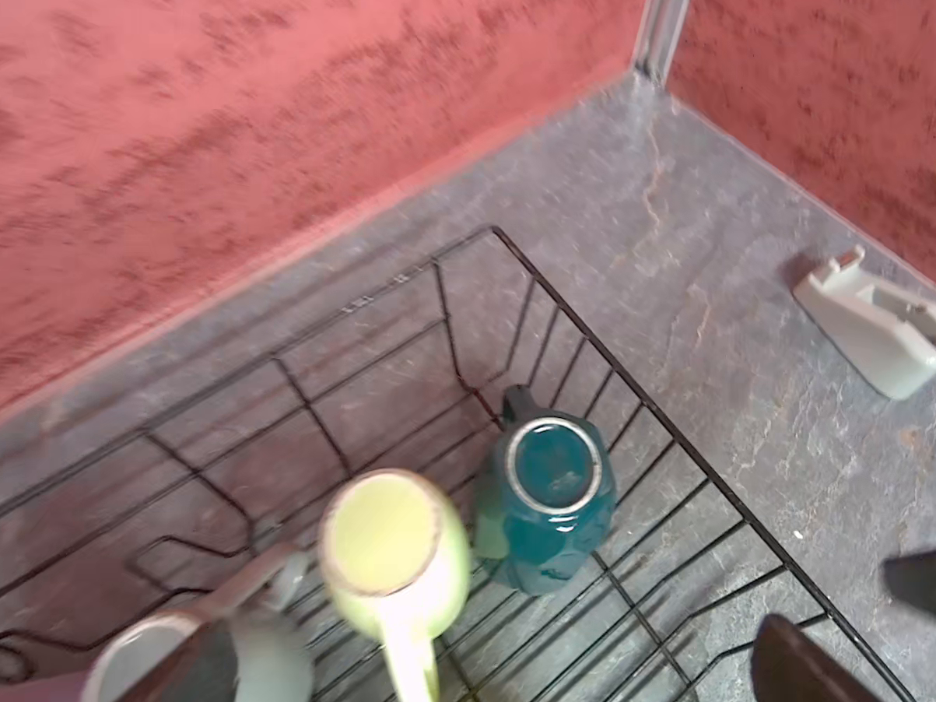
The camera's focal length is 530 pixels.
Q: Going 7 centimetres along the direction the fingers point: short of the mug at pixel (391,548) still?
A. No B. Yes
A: B. Yes
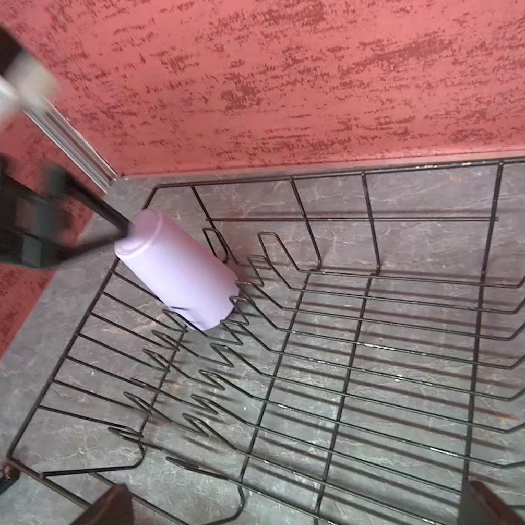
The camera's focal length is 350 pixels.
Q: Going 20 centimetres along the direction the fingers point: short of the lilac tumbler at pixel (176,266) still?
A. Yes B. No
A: A. Yes
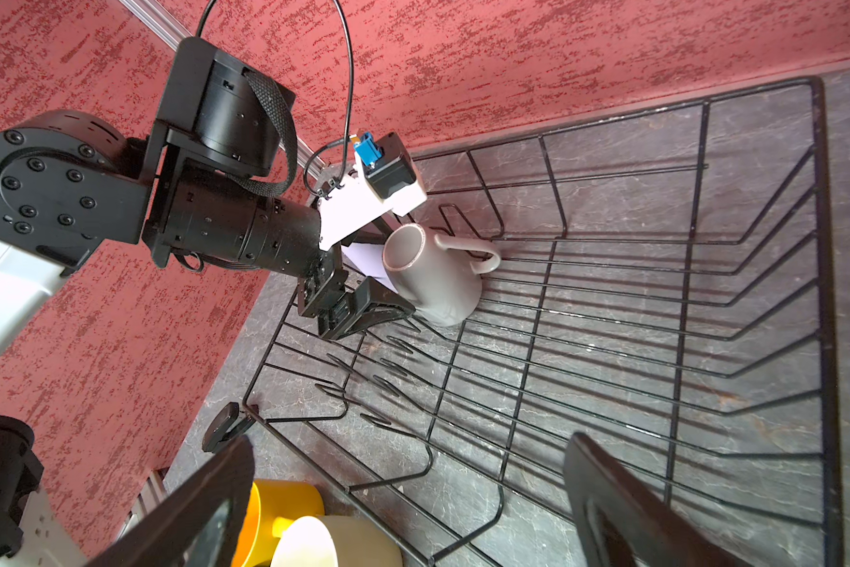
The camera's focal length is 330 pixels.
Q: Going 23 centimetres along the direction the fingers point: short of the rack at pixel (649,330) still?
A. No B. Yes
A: A. No
